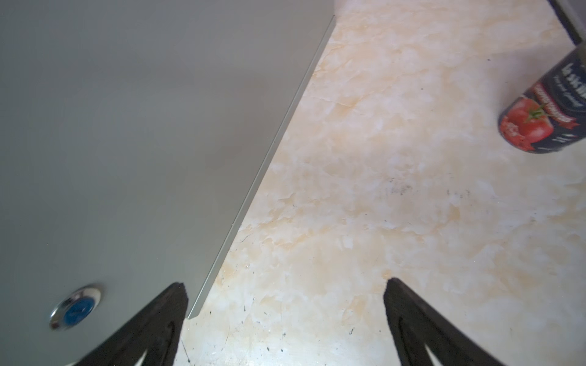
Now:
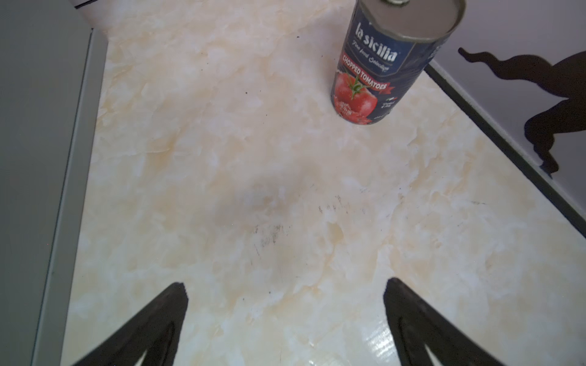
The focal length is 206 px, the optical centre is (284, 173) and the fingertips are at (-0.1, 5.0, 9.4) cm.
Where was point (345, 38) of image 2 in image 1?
[547, 72]
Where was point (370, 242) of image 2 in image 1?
[482, 235]
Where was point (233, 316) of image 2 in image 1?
[355, 219]
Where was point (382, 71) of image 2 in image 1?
[573, 106]
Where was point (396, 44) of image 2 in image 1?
out of view
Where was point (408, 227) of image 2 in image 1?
[527, 245]
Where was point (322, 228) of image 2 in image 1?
[444, 204]
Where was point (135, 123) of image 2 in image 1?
[335, 82]
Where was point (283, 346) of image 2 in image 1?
[381, 255]
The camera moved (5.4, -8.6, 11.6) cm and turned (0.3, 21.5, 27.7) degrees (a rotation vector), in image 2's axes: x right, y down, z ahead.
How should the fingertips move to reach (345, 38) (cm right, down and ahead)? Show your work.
In image 1: (547, 72)
Lens distortion: small, but non-square pixels can throw off triangulation
Depth ~ 18.0 cm
Right of the camera ~ 5.4 cm
Down from the camera ~ -11.0 cm
From the fingertips = (right, down, depth) - fingertips = (5.4, -11.0, 18.0) - (-0.1, 5.0, 9.4) = (5.5, -16.0, 8.6) cm
Between the fingers? no
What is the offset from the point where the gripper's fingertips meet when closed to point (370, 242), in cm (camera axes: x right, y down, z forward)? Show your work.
In image 1: (482, 235)
Lens distortion: small
Without the rotation = (482, 235) rotated by (-0.3, -21.5, -27.7) degrees = (375, 161)
Shift in y = 161 - 242 = -81 px
Pixels from centre = 161 - 173 = -12 px
Depth = (focal length * move down - pixels from centre * move ahead) / shift = (206 * (-8.6) - (-12) * 11.6) / (-81) = (-1771.6 - (-139.2)) / (-81) = -1632.4 / (-81) = 20.2 cm
Right of the camera ~ 8.4 cm
Down from the camera ~ 6.4 cm
From the fingertips = (right, down, depth) - fingertips = (8.4, 6.4, 20.2) - (-0.1, 5.0, 9.4) = (8.5, 1.4, 10.8) cm
Between the fingers? no
